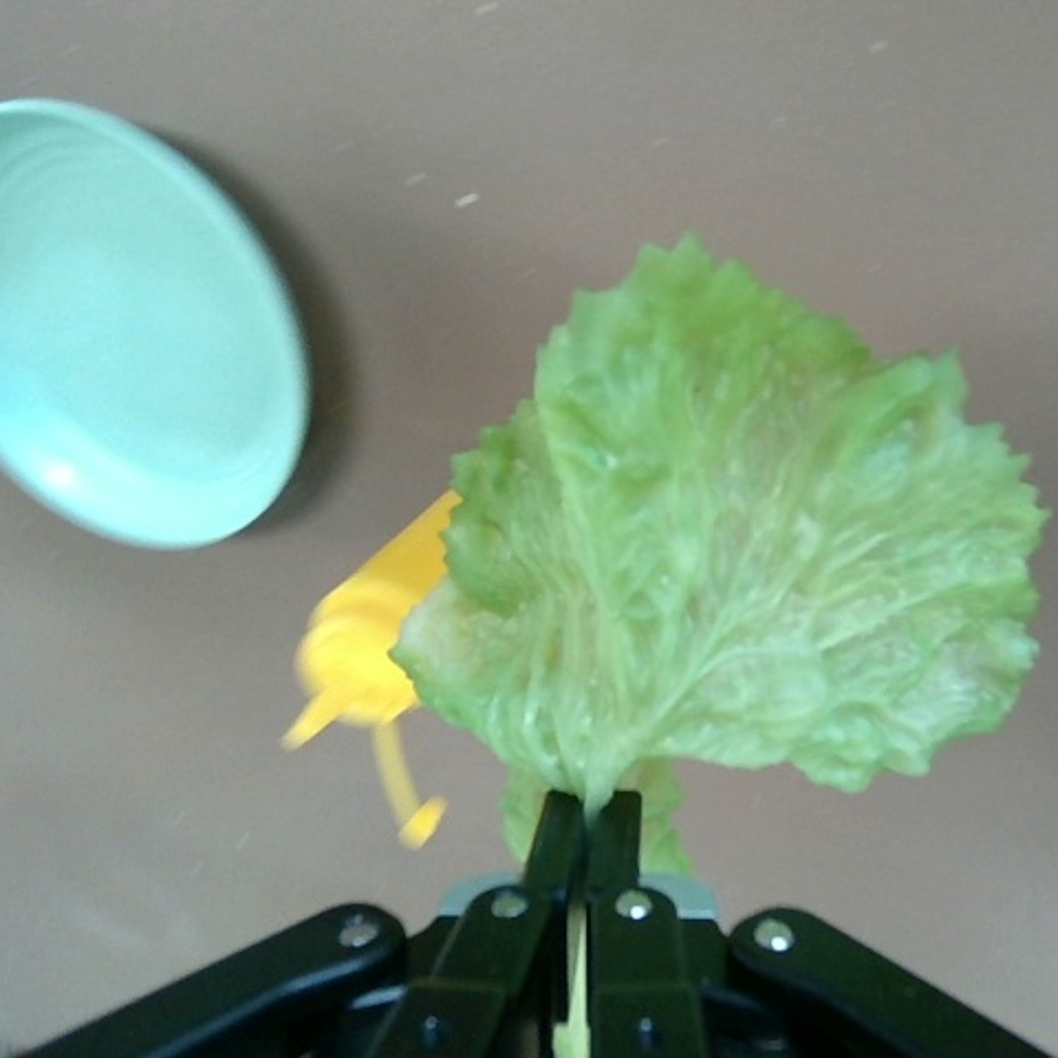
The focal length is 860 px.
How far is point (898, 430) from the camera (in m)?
0.13
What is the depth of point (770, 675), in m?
0.14
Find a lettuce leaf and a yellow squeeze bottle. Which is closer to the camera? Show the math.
Lettuce leaf: pixel (739, 549), depth ≈ 13.4 cm
Yellow squeeze bottle: pixel (351, 677), depth ≈ 31.1 cm
Depths: 13.4 < 31.1
Closer to the camera: lettuce leaf
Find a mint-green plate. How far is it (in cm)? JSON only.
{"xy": [126, 353], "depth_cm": 40.5}
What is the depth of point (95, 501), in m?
0.43
